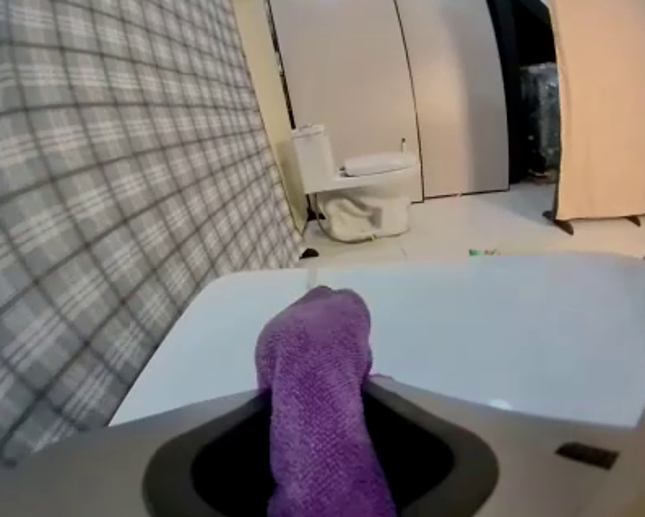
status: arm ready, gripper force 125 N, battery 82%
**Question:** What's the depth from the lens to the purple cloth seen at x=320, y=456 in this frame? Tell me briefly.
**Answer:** Somewhere near 0.068 metres.

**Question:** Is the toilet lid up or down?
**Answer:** The toilet lid is down.

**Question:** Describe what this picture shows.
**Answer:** A wrist-camera view of a purple textured cloth at the gripper in front of a white surface, with a toilet, pale panels and a grey plaid wall or covering in the background.

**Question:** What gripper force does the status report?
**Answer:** 125 N

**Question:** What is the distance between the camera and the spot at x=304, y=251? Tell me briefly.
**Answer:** 1.315 metres from the camera.

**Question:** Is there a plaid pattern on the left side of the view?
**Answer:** Yes, grey plaid.

